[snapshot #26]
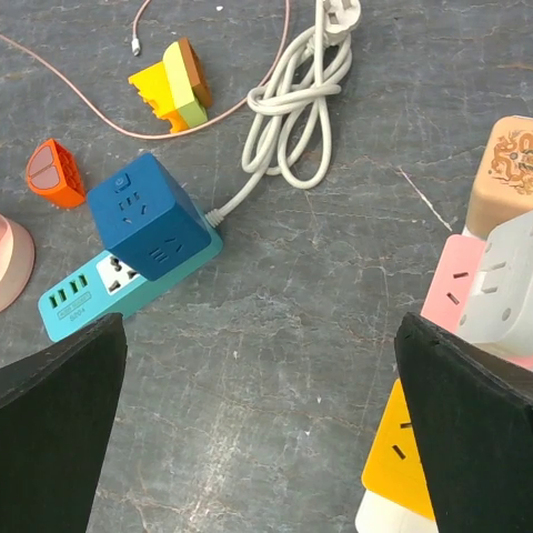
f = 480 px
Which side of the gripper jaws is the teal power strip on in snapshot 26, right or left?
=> left
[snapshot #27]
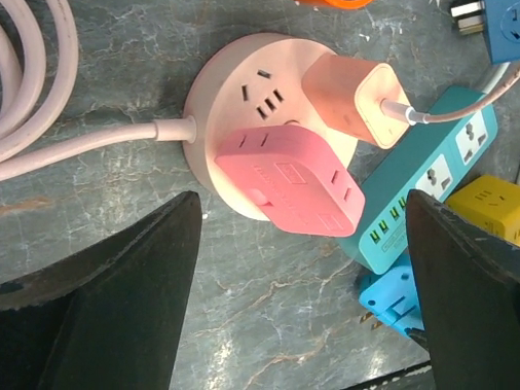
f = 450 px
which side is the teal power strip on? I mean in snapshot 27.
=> right
